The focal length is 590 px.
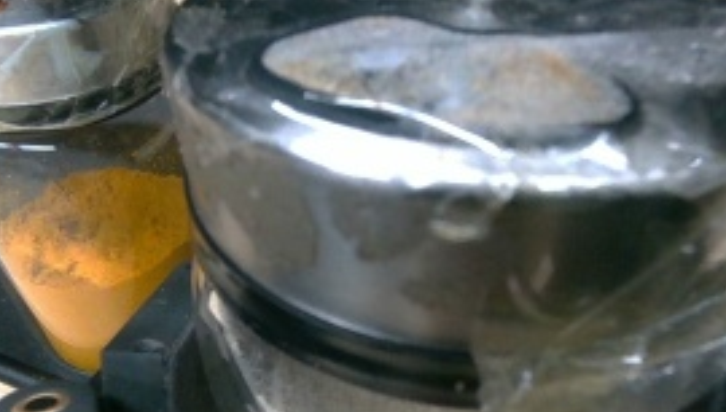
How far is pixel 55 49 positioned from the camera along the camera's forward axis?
10.4 cm

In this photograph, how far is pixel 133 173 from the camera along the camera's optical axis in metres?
0.130

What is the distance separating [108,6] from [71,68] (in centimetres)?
1.3

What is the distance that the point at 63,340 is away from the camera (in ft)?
0.529

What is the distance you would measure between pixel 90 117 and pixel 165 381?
0.213 feet

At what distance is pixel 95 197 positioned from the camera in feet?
0.425

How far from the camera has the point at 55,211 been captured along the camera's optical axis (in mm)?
130

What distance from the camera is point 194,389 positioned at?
73 mm

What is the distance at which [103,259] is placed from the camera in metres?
0.139

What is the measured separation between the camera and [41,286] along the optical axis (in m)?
0.145

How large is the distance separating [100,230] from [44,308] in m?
0.036

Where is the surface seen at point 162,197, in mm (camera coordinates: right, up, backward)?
(-47, 2, -138)

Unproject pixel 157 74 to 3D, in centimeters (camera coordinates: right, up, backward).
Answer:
(-4.1, 2.6, -12.0)

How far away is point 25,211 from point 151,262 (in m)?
0.030

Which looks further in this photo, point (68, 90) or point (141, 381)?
point (68, 90)

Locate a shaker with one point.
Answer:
(469, 281)
